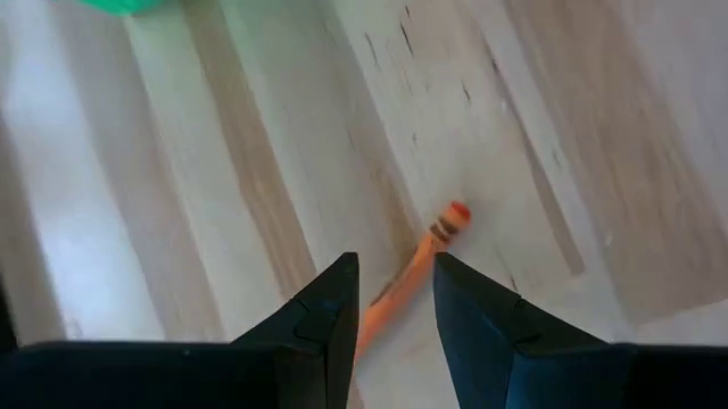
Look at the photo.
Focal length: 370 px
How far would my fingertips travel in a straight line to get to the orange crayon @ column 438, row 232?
1.1 in
